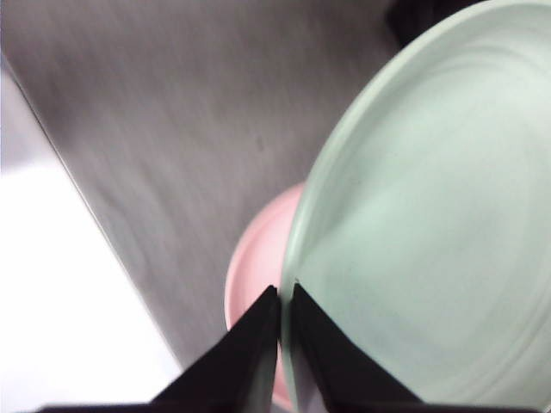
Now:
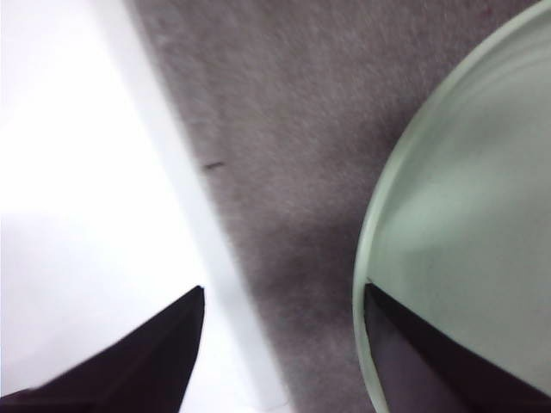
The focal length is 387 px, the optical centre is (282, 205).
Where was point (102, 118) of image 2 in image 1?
[83, 275]
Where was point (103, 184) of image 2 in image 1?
[86, 310]
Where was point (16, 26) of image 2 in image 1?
[33, 236]
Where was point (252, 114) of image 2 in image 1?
[163, 258]
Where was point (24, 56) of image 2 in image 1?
[38, 251]
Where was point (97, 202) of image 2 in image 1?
[84, 321]
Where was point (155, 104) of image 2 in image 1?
[111, 263]
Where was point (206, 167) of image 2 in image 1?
[142, 290]
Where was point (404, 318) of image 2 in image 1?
on the gripper
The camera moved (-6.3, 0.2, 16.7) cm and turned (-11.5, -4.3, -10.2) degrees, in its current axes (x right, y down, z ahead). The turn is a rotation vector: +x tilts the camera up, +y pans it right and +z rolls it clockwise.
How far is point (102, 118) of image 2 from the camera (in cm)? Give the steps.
In image 1: (83, 275)
Lens distortion: small
Corrected for the turn = (83, 275) rotated by (11.5, 4.3, 10.2) degrees = (118, 164)
Shift in y = 164 - 118 = 46 px
Pixels from centre = 164 - 205 = -41 px
Depth = (focal length · move down - pixels from centre · move ahead) / shift = (387 · 0.2 - (-41) · 16.7) / 46 = (77.4 - (-684.7)) / 46 = 762.1 / 46 = 16.6 cm
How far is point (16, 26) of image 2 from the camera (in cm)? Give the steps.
In image 1: (33, 236)
Lens distortion: small
Corrected for the turn = (33, 236) rotated by (11.5, 4.3, 10.2) degrees = (74, 118)
Shift in y = 118 - 26 = 92 px
Pixels from centre = 118 - 205 = -87 px
Depth = (focal length · move down - pixels from centre · move ahead) / shift = (387 · 0.2 - (-87) · 16.7) / 92 = (77.4 - (-1452.9)) / 92 = 1530.3 / 92 = 16.6 cm
